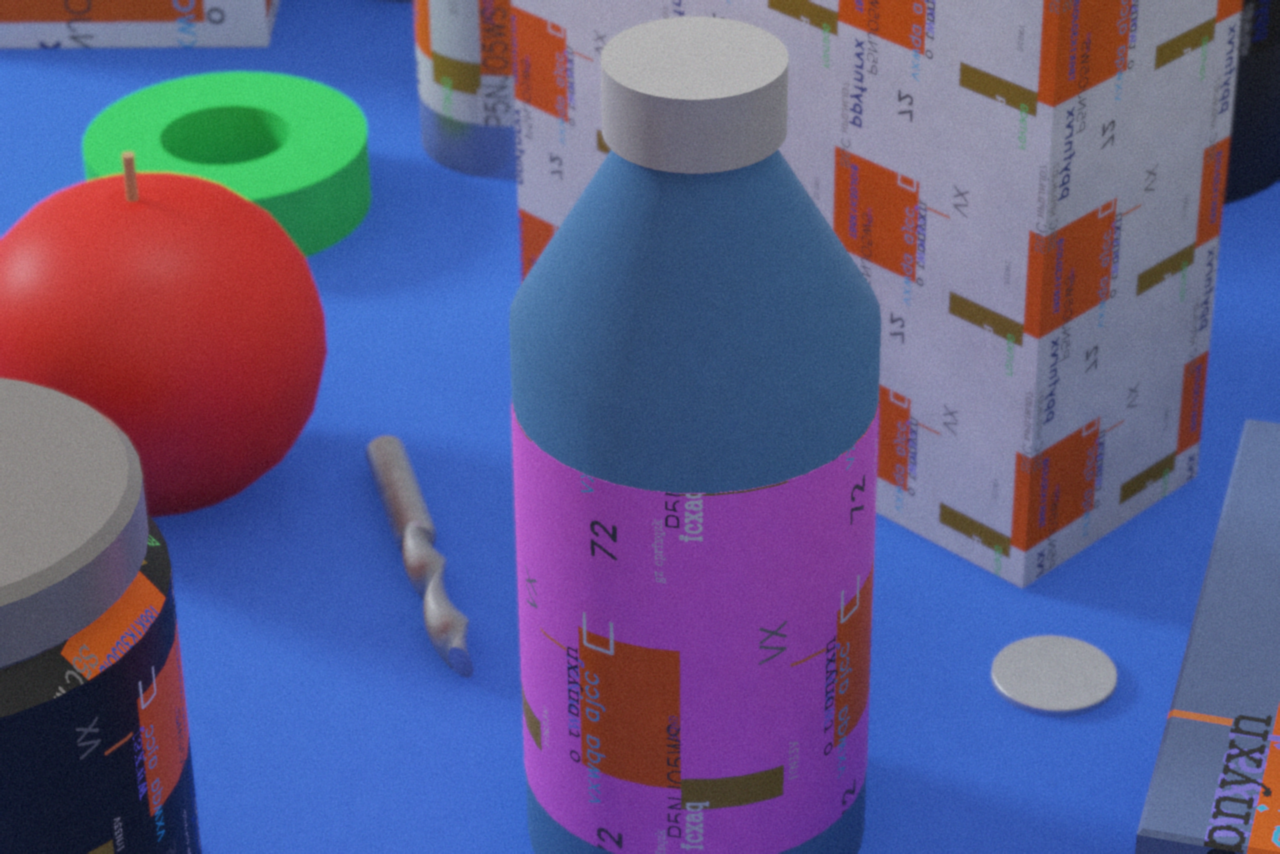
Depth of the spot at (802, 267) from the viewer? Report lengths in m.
Roughly 0.528 m.

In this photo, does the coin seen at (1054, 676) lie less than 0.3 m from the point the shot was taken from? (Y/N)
N.

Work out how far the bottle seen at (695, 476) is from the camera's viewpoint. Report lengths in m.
Roughly 0.528 m.

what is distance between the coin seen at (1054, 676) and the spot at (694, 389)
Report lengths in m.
Roughly 0.148 m.

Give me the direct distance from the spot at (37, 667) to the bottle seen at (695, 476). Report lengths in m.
Roughly 0.108 m.

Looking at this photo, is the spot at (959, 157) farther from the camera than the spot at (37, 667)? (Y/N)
Y.

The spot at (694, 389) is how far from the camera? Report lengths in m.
Roughly 0.522 m.

